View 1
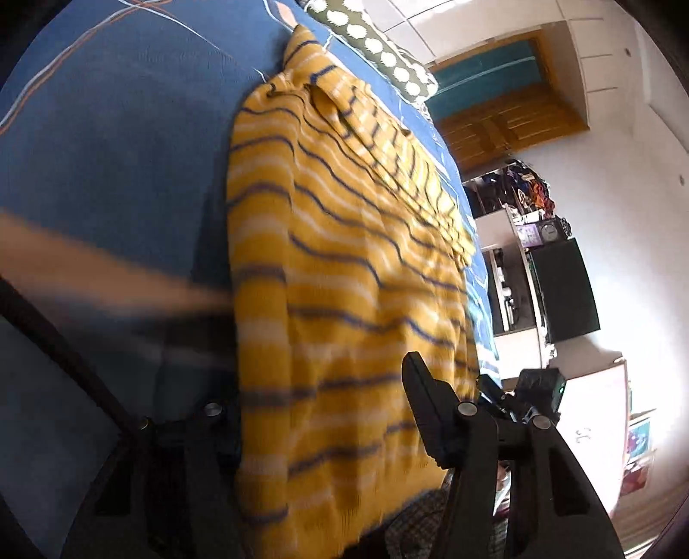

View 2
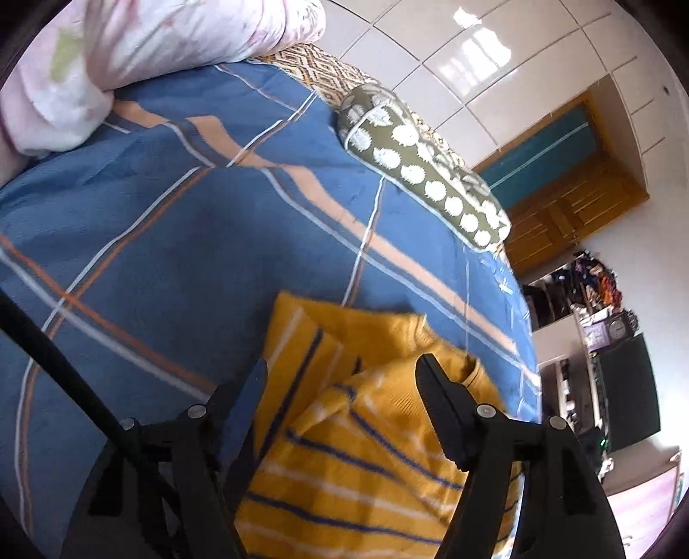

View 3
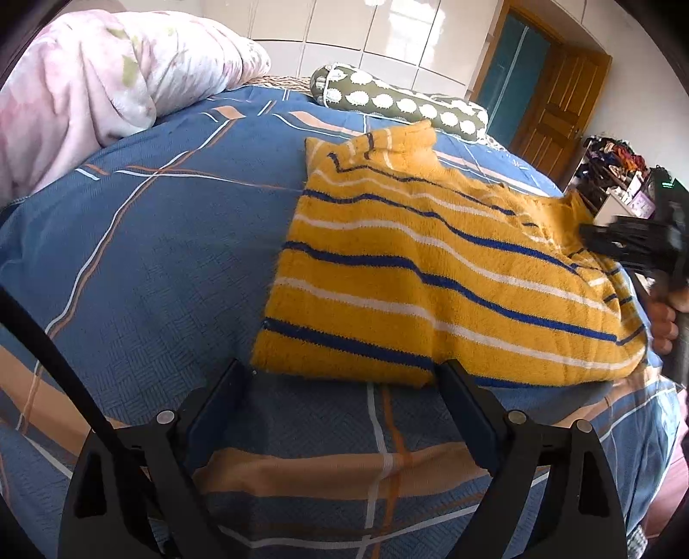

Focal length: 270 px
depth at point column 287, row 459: 3.3 inches.
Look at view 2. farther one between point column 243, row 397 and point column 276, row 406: Point column 276, row 406.
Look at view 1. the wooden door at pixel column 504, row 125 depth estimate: 82.9 inches.
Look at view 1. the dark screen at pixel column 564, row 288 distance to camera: 56.9 inches.
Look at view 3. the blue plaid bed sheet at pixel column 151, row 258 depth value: 5.0 inches.
